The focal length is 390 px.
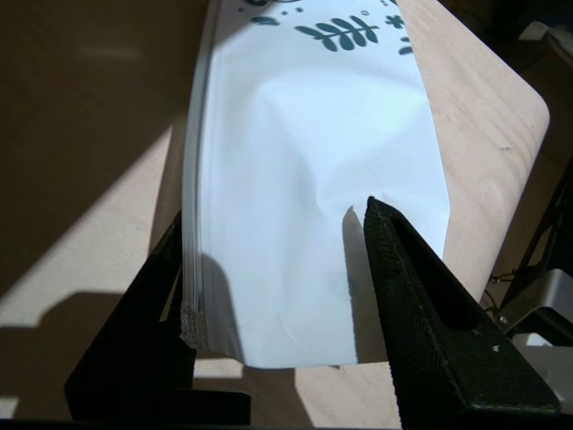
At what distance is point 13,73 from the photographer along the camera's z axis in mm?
164

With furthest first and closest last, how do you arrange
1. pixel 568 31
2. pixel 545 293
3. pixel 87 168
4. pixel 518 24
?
1. pixel 518 24
2. pixel 568 31
3. pixel 545 293
4. pixel 87 168

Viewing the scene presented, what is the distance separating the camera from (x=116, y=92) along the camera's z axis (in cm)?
18.0

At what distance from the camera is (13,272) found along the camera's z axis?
0.468 feet

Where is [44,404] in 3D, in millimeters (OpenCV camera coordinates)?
(-90, 71, 135)

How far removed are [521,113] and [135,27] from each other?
0.267m

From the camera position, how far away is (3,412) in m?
0.129

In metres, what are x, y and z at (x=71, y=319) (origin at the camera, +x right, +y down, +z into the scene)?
(-0.086, 0.042, 0.146)

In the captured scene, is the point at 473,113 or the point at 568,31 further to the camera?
the point at 568,31

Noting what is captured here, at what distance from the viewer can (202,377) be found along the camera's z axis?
159mm

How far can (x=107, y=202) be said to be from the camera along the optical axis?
16.4 cm

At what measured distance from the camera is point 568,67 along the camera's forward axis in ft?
3.860

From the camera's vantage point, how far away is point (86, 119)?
17.0 centimetres

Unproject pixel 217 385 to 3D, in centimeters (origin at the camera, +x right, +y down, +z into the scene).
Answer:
(-2.9, 7.2, 15.9)

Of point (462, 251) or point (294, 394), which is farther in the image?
point (462, 251)

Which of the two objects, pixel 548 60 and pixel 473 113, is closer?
pixel 473 113

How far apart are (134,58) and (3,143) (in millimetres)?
73

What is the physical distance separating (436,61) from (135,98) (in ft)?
0.666

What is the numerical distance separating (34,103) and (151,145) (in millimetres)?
53

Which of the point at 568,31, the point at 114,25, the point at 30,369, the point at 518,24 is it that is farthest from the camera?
the point at 518,24

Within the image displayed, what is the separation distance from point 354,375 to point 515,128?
0.700ft

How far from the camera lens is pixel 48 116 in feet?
0.540

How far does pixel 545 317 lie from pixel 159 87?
464 millimetres
